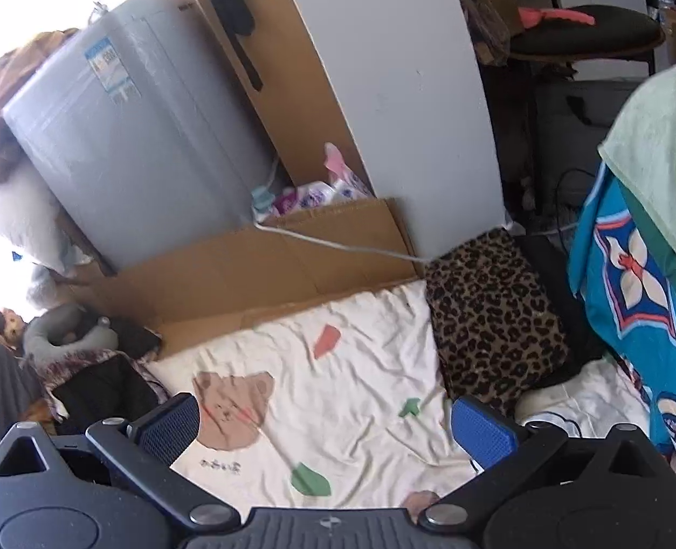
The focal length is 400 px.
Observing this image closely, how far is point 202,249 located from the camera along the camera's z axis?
2.804ft

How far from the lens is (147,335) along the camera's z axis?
3.315 feet

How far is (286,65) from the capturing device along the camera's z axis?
31.90 inches

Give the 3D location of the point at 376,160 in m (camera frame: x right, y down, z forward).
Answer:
(0.064, -0.194, 0.670)

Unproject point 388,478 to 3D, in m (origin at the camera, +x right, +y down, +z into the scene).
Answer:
(0.077, 0.303, 0.548)

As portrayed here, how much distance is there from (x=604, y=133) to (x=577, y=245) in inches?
14.40

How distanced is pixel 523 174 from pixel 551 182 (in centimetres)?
7.7

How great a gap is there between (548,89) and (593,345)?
53.4 centimetres

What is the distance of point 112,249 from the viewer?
0.937 metres

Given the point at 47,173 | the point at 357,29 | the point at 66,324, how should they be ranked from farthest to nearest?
the point at 66,324 > the point at 47,173 > the point at 357,29

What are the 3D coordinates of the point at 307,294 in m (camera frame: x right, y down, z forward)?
(-0.067, 0.044, 0.895)

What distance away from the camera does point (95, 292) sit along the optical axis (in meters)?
0.973

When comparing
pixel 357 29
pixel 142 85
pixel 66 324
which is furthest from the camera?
pixel 66 324

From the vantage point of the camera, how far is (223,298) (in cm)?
95.0

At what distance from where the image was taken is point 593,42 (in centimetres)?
57.9

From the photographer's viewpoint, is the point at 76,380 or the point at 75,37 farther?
the point at 76,380

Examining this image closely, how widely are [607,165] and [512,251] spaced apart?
0.978 feet

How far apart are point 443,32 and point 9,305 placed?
124.9 centimetres

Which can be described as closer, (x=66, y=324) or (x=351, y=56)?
(x=351, y=56)

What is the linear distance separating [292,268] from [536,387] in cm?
53.1

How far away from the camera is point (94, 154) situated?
750mm

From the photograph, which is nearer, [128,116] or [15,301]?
[128,116]

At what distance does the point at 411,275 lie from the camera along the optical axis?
83.0cm
